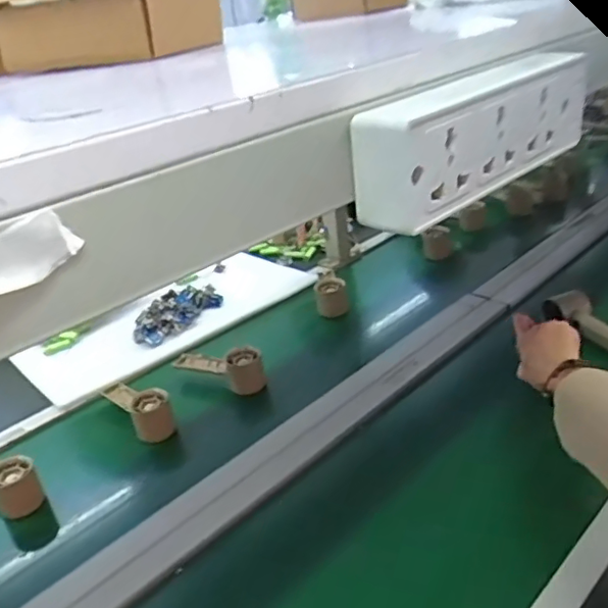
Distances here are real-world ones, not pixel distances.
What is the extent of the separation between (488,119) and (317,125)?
8.4cm

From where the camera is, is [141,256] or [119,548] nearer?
[141,256]

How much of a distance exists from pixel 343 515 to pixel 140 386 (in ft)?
1.421

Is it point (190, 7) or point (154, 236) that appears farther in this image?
point (190, 7)

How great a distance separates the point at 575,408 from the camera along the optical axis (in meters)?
0.638

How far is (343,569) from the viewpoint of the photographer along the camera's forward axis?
0.686 m

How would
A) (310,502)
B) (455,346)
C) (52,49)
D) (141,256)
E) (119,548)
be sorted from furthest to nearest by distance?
(455,346) > (310,502) > (119,548) > (52,49) > (141,256)

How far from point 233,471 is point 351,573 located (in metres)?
0.196

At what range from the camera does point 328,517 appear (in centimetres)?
73.9

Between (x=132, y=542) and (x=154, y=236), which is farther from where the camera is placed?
(x=132, y=542)

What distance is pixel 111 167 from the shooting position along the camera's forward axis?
0.195 meters

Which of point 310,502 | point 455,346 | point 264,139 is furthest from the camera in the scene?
point 455,346

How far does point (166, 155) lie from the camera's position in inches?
8.16

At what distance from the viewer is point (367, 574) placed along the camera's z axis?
684 millimetres

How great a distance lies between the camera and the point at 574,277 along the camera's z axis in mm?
1141

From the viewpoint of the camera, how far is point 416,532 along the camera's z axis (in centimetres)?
72.9

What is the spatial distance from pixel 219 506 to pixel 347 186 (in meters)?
0.563

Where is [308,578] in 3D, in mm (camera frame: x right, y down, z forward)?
(5, 298, 673)

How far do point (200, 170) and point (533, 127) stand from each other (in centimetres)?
18.6

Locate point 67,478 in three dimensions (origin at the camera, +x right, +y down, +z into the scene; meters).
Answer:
(-0.414, 0.307, 1.088)

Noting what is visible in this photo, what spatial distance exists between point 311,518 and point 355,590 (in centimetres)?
10.2

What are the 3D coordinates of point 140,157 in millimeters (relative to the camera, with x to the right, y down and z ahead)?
(-53, -47, 201)

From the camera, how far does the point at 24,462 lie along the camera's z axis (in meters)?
0.795
